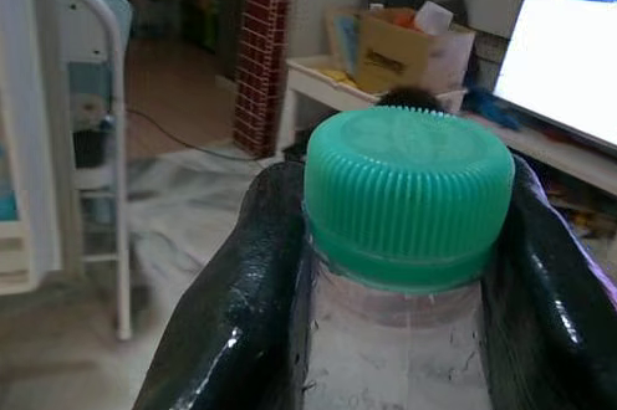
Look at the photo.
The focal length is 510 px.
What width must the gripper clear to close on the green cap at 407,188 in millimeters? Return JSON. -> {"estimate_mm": 28}
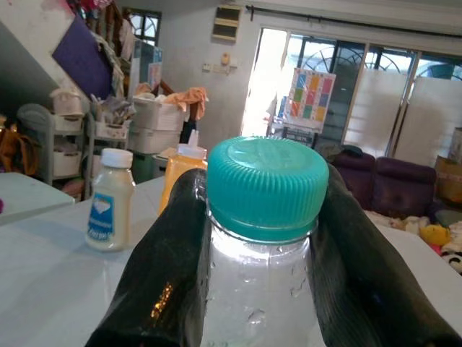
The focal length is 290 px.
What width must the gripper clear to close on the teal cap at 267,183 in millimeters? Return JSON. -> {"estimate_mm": 28}
